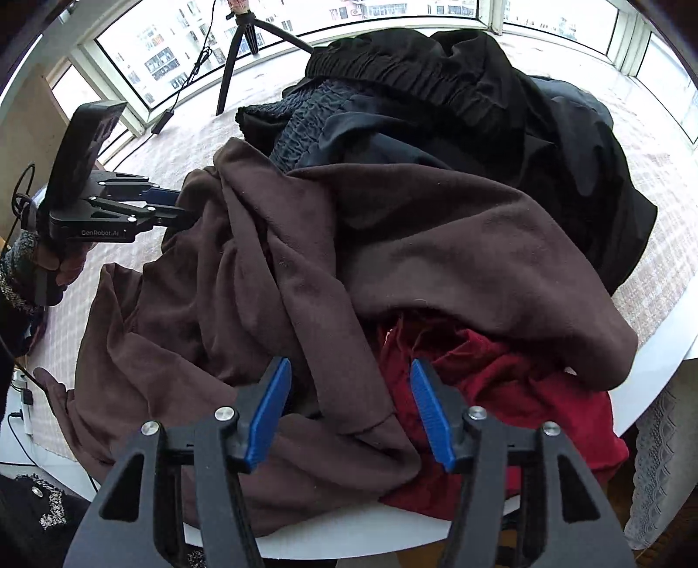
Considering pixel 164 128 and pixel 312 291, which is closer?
pixel 312 291

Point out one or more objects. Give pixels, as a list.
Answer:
- garment (501, 393)
- table (671, 323)
- sweater (435, 245)

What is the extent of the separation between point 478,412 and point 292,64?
56.7 centimetres

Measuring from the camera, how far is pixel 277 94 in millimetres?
326

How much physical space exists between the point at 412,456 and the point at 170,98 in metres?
0.75

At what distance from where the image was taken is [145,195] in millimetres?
176

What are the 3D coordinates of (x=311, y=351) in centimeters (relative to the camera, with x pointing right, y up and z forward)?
(-1.7, -2.7, 11.8)

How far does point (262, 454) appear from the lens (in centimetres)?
6.5

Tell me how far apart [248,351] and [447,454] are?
0.12 m

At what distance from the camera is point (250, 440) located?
0.203 ft

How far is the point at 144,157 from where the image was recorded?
36.4 centimetres

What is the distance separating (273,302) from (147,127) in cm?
66.5

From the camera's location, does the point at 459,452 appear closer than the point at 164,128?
Yes

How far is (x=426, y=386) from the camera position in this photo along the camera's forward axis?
86 mm

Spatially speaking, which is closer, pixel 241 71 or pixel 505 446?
pixel 505 446

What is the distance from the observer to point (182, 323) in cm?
17.3

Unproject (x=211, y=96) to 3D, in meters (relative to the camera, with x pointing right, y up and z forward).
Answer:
(-0.276, 0.389, 0.378)

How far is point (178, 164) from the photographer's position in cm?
31.9
